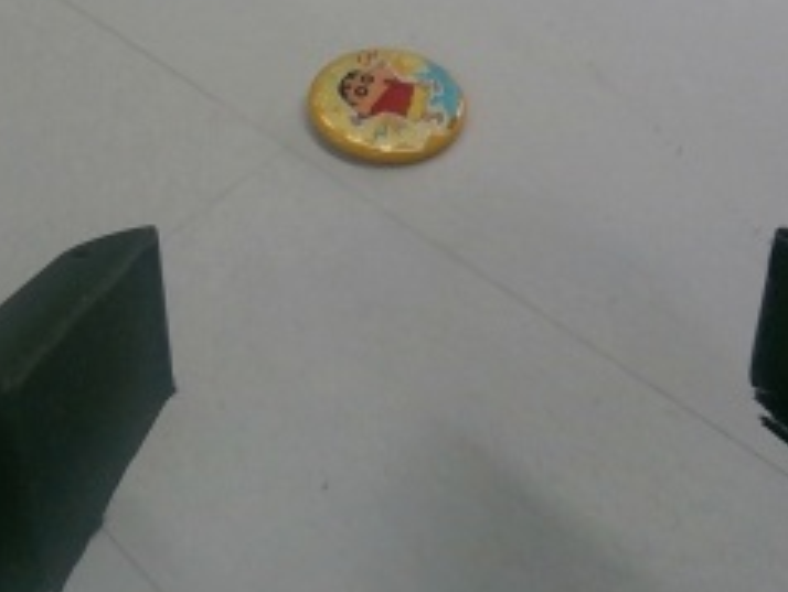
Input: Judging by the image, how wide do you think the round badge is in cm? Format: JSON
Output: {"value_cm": 4.3}
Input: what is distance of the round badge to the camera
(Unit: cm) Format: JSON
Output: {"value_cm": 20.1}
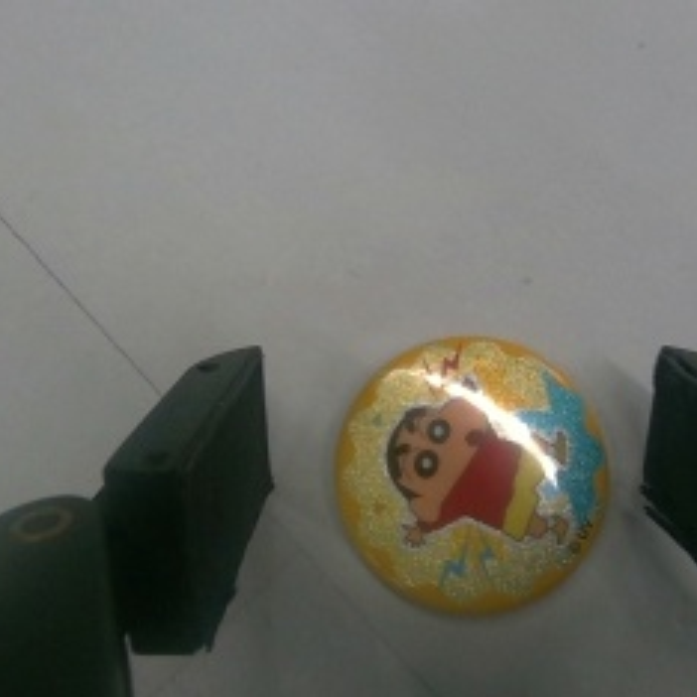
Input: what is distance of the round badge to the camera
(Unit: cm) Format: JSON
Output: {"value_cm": 10.1}
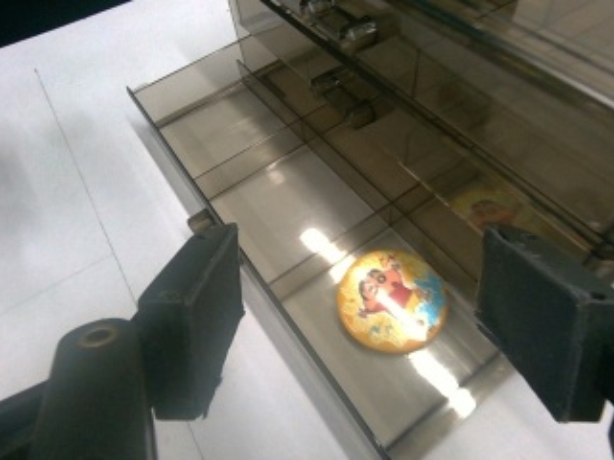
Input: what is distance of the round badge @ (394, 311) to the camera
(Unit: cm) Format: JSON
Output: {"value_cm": 16.7}
